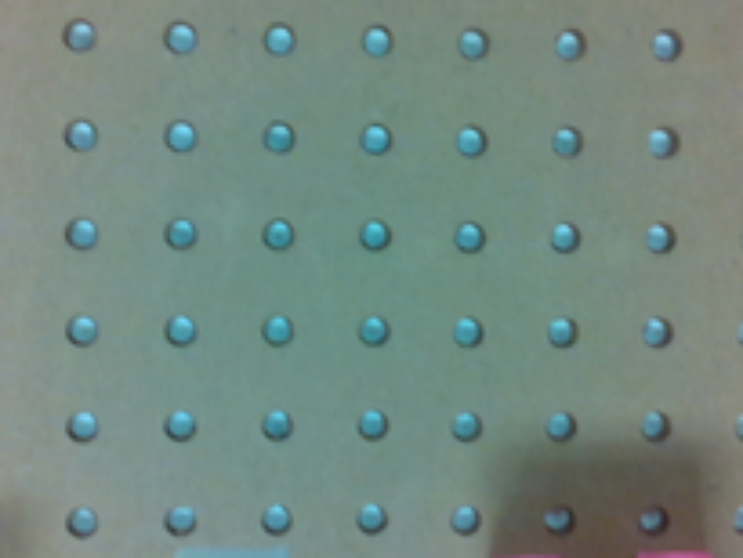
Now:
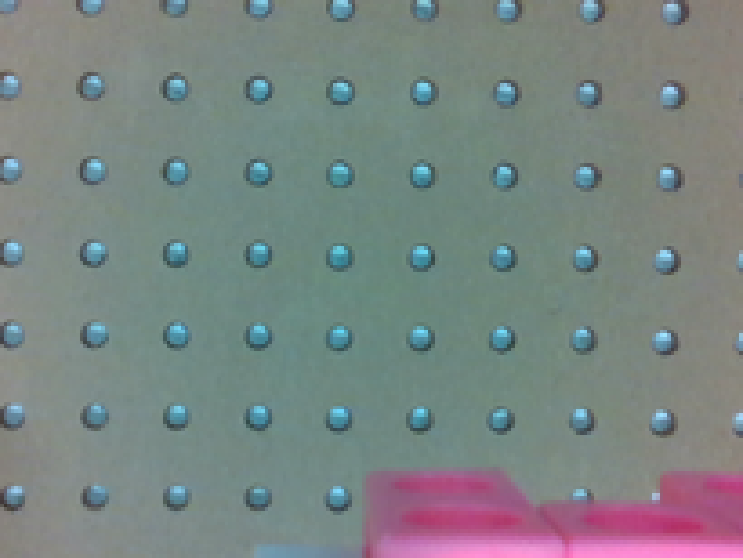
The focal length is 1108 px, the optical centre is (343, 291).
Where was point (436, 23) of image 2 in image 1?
[578, 161]
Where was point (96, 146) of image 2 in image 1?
[185, 303]
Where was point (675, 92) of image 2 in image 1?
out of view
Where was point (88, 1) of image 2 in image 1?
[178, 134]
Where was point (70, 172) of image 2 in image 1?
[155, 332]
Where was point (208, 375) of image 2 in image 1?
out of view
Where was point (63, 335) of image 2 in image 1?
[144, 522]
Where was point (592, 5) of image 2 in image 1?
out of view
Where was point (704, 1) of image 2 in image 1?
out of view
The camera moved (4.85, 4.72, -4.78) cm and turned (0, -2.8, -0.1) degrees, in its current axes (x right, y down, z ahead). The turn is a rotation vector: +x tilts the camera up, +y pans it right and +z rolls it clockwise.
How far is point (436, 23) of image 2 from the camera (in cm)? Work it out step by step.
Match in image 1: (578, 161)
Lens distortion: small
Without the rotation = (578, 161) rotated by (0, 2.8, 0.1) degrees = (635, 160)
Disparity in x = 635 − 436 = 199 px
Pixels from centre = 635 − 343 = 292 px
Depth = (focal length × move right − pixels from centre × move ahead) / disparity = (1108 × 4.85 − 292 × (-4.78)) / 199 = (5373.8 − (-1395.76)) / 199 = 6769.56 / 199 = 34.0 cm
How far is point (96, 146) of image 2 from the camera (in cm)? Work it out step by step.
Match in image 1: (185, 303)
Lens distortion: small
Without the rotation = (185, 303) rotated by (0, 2.8, 0.1) degrees = (240, 303)
Disparity in y = 303 − 146 = 157 px
Pixels from centre = 303 − 291 = 12 px
Depth = (focal length × move down − pixels from centre × move ahead) / disparity = (1108 × 4.72 − 12 × (-4.78)) / 157 = (5229.76 − (-57.36)) / 157 = 5287.12 / 157 = 33.7 cm
